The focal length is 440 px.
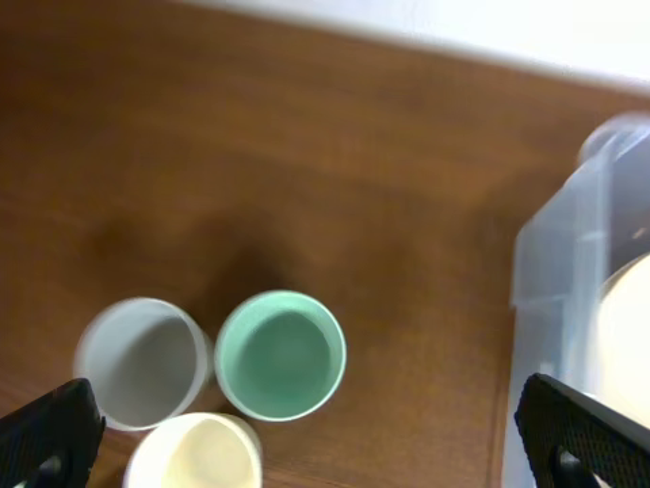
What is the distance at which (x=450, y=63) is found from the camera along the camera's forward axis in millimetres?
411

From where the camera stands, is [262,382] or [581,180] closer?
[581,180]

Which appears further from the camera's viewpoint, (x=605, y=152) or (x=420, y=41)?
(x=420, y=41)

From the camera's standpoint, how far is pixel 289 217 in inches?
14.67

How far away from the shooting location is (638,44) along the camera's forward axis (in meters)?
0.367

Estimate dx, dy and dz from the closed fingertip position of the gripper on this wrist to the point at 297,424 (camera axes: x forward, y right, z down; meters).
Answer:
(0.236, -0.018, 0.103)

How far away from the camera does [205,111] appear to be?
39.8 centimetres

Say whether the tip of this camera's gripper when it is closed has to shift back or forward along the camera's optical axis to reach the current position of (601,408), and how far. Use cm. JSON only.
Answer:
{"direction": "back", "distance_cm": 1.9}

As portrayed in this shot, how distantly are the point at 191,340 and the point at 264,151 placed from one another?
172mm

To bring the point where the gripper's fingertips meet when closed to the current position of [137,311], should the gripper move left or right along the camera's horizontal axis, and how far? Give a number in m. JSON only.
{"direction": "left", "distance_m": 0.119}

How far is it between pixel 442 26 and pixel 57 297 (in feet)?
1.335

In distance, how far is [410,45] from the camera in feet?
1.364

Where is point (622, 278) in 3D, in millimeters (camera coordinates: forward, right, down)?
(329, 220, 26)

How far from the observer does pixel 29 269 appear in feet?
1.186

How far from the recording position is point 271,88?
1.325 feet

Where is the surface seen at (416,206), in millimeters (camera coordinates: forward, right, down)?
(375, 77, -32)

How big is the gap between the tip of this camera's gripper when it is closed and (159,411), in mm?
247

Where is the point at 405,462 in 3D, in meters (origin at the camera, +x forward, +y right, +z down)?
(0.325, 0.059, 0.162)

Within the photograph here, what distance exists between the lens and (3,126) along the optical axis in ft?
1.297

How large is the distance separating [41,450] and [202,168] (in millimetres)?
332

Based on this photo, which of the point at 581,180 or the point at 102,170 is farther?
the point at 102,170

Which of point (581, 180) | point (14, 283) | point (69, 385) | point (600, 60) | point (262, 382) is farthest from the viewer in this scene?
point (600, 60)

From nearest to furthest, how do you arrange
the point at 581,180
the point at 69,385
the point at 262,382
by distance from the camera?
the point at 69,385, the point at 581,180, the point at 262,382

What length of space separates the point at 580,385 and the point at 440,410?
147 mm

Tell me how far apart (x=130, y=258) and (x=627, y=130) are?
14.13 inches

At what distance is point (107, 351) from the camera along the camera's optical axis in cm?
29.0

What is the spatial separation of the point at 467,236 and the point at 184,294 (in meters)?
0.238
